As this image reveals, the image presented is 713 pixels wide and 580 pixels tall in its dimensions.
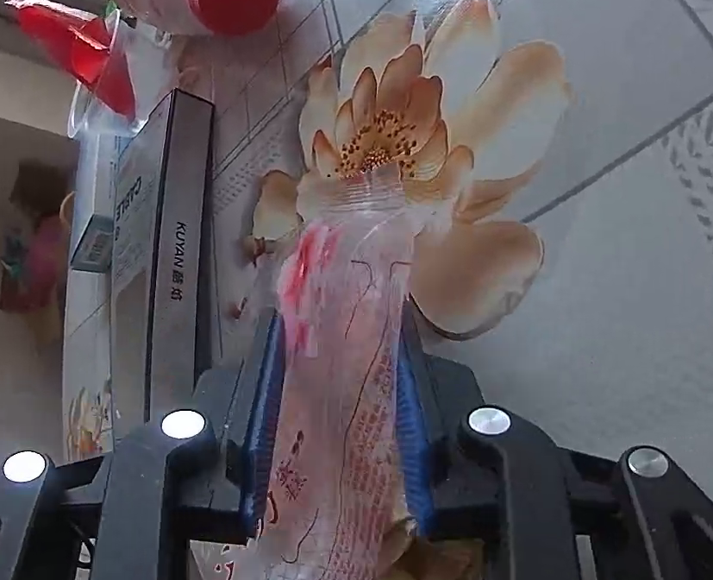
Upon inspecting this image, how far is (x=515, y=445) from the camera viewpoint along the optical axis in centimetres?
7.8

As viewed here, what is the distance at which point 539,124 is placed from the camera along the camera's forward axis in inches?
4.42

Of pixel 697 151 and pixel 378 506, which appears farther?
pixel 378 506

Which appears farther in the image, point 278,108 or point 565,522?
point 278,108

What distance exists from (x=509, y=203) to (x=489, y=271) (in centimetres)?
1.6

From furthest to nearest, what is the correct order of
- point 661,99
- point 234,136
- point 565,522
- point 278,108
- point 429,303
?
point 234,136 → point 278,108 → point 429,303 → point 661,99 → point 565,522

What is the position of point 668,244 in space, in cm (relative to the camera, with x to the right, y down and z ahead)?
(5.9, -0.6, 8.8)

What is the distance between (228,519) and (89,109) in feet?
0.882

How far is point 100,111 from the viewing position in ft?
0.887

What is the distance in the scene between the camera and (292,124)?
0.195m

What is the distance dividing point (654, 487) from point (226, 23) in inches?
8.87

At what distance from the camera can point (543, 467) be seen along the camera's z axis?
7.4 centimetres

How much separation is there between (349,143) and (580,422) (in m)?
0.112

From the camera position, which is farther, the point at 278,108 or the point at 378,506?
the point at 278,108

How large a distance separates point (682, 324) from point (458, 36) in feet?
0.318

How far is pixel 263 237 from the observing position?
20.0cm

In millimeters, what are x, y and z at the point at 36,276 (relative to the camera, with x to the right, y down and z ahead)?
(-865, -5, 1261)

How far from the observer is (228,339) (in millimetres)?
211

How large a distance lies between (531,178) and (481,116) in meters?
0.024

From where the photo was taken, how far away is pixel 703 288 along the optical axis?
3.22 inches

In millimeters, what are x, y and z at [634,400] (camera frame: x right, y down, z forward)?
(53, 23, 90)

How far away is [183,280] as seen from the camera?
21.9cm

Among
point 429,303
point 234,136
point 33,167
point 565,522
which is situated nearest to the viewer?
point 565,522
